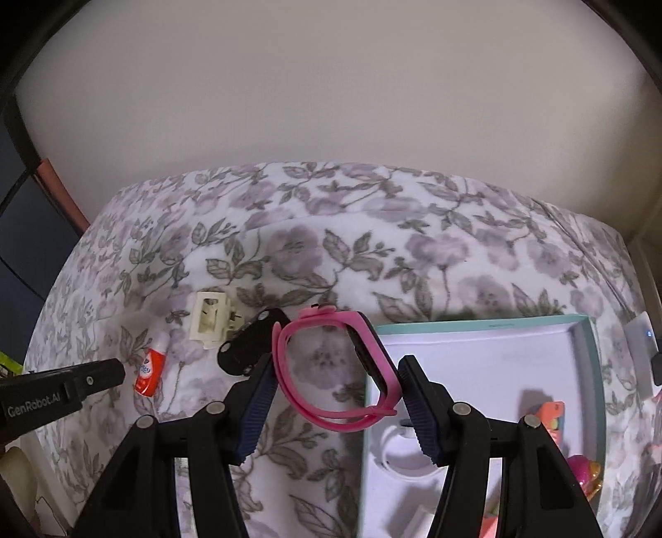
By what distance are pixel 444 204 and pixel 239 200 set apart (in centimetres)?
28.4

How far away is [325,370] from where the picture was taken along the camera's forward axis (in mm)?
202

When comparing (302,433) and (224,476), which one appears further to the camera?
(302,433)

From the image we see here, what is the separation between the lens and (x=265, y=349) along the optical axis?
205 mm

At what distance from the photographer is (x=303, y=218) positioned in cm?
28.7

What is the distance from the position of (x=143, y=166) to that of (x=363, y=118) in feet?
1.84

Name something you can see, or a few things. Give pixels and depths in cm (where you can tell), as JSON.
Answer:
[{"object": "pink wristband", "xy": [331, 364], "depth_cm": 20.4}, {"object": "teal box", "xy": [592, 344]}]

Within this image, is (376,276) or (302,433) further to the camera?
(376,276)

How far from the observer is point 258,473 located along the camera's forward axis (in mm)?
160

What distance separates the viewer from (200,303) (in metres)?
0.22

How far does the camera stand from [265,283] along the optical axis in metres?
0.25

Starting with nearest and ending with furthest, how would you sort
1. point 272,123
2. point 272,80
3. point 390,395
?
1. point 390,395
2. point 272,80
3. point 272,123

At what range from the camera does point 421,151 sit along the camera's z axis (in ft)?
1.02

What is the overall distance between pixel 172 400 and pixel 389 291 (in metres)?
0.24

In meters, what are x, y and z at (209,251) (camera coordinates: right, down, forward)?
(-0.159, -0.050, 0.292)

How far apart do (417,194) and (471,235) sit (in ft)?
0.29

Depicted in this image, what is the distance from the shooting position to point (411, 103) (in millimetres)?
259

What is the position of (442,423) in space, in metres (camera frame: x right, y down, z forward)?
(0.034, 0.042, 0.068)
